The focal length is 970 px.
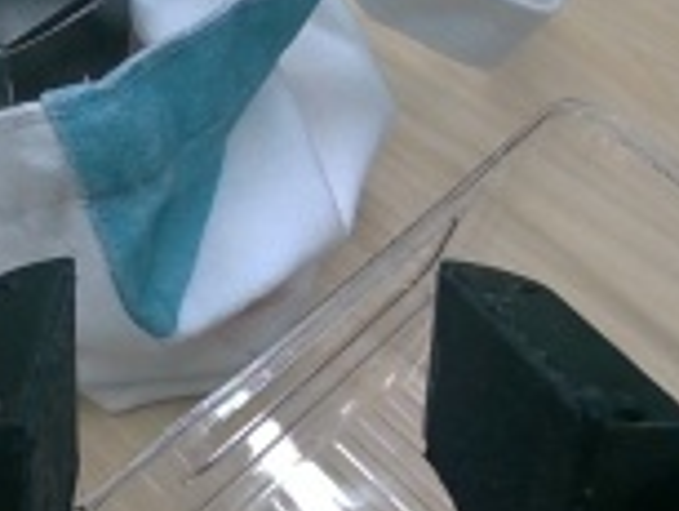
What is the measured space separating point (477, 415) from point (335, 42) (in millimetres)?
200

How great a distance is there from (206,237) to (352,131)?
6.8 centimetres

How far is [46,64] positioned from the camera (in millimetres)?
250

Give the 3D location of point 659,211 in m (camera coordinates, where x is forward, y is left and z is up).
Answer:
(0.329, -0.099, 0.014)

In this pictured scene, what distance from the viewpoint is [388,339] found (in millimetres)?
278

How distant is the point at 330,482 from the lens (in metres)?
0.250

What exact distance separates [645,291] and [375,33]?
125 mm

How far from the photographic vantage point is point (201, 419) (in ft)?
0.561

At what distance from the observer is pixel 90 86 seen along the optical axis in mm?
166

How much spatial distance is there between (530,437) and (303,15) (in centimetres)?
15.0

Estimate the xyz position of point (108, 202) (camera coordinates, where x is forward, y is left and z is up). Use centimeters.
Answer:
(17.7, 4.3, 1.0)

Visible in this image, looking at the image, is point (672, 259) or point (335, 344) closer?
point (335, 344)

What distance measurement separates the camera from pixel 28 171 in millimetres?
171

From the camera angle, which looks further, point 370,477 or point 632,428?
point 370,477

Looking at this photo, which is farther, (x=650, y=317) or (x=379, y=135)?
(x=650, y=317)

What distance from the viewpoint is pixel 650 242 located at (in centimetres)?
32.1

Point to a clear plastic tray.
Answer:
(659, 344)

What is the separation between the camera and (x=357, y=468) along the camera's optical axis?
254mm
